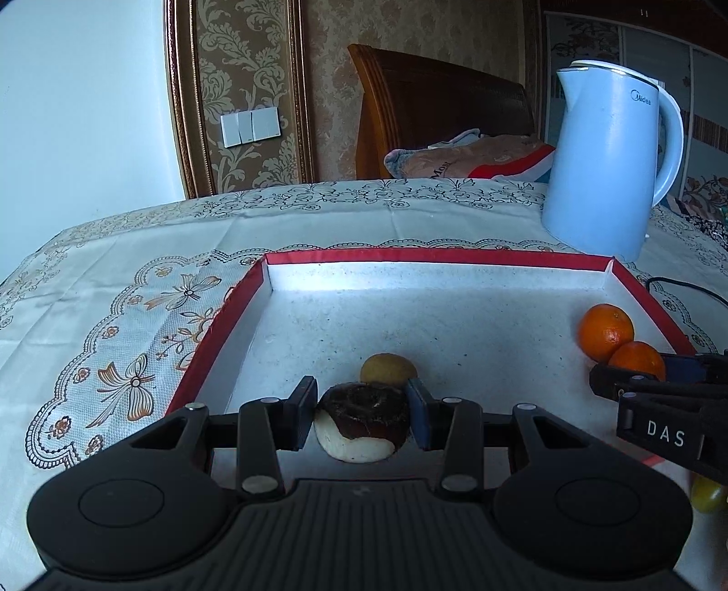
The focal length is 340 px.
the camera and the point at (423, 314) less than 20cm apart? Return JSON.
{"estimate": false}
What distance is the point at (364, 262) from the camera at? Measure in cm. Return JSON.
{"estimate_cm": 26.7}
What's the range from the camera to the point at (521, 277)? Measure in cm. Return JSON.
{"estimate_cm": 26.5}
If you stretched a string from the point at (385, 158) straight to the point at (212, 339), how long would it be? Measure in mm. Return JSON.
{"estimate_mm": 1021}
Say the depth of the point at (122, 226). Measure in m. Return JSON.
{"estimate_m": 0.483}
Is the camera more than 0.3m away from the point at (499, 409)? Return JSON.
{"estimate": false}
